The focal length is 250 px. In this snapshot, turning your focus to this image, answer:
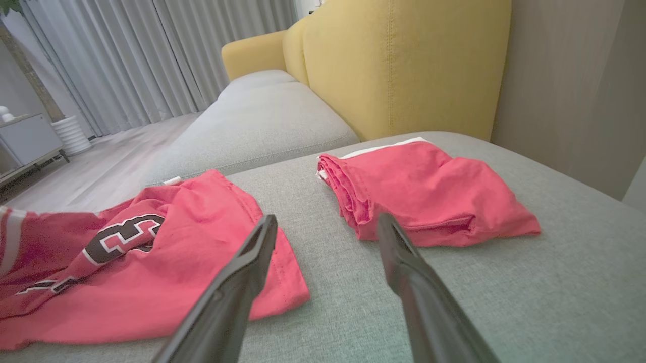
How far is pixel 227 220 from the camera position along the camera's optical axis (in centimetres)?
25.7

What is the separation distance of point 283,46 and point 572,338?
2.539 metres

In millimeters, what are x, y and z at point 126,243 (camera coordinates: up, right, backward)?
(-40, -192, -237)

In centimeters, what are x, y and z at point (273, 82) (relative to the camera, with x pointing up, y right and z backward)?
(77.9, -32.8, -161.2)

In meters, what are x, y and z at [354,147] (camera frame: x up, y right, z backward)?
(0.098, 0.055, -0.448)

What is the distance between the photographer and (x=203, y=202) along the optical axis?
0.305 m

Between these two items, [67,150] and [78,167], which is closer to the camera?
[78,167]

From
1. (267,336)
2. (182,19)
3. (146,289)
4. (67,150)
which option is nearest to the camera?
(267,336)

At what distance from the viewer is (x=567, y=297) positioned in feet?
0.525

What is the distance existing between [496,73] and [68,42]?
162.30 inches

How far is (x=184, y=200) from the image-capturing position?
0.302 meters

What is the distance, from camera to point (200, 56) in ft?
9.800

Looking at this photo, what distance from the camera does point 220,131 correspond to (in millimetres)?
698

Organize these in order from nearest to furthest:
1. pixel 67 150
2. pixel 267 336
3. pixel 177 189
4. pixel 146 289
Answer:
1. pixel 267 336
2. pixel 146 289
3. pixel 177 189
4. pixel 67 150

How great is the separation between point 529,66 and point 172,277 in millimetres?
726

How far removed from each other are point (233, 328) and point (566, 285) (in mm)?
219

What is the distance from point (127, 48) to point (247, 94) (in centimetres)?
276.0

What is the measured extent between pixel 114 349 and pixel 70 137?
3381mm

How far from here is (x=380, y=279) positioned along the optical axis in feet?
0.625

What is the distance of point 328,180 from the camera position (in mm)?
260

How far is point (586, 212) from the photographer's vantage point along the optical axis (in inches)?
8.74

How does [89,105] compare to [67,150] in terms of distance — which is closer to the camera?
[67,150]

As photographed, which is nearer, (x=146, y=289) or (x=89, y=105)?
(x=146, y=289)
